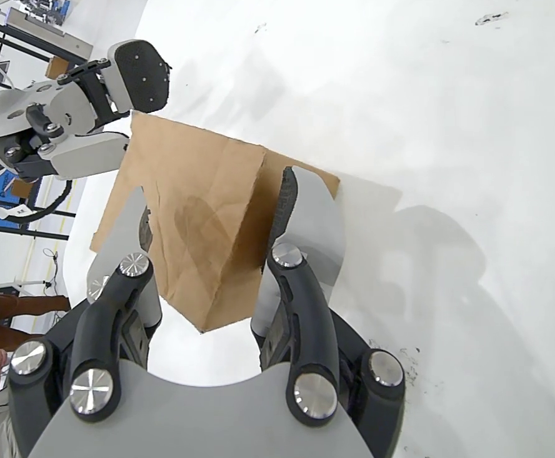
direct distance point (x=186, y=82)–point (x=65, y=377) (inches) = 13.1
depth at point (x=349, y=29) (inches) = 7.4
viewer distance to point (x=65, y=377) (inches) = 2.6
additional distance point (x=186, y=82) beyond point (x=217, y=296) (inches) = 7.8
